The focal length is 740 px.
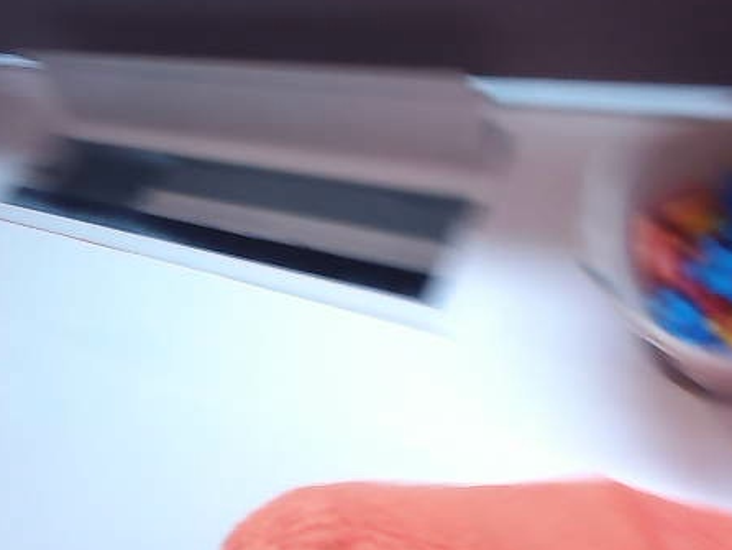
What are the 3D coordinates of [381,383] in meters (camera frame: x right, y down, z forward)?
(0.008, 0.053, 0.365)

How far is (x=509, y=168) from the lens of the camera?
0.424 meters

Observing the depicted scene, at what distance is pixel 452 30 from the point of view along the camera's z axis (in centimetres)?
40.8

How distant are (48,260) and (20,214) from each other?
7.0cm

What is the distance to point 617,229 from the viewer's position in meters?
0.301

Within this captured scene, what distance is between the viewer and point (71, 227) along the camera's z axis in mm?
531

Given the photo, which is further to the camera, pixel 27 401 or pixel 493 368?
pixel 27 401

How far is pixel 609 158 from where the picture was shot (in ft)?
1.325

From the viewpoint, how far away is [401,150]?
0.444m

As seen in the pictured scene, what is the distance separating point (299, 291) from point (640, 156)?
7.62 inches

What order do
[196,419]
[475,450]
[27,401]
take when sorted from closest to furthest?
[475,450]
[196,419]
[27,401]

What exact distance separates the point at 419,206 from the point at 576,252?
9.8cm

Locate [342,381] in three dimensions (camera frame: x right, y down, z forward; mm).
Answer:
(-12, 54, 374)

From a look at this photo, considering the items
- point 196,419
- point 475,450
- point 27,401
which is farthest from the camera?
point 27,401

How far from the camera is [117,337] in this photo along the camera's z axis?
447 millimetres

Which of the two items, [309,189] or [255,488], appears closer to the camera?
[255,488]

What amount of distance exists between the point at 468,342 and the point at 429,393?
0.033 metres

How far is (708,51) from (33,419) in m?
0.402

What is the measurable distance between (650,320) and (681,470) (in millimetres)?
68

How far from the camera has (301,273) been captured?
429 mm

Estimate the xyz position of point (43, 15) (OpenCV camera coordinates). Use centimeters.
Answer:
(-24.9, -20.0, 59.0)

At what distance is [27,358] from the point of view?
0.462m

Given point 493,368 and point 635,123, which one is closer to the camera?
point 493,368
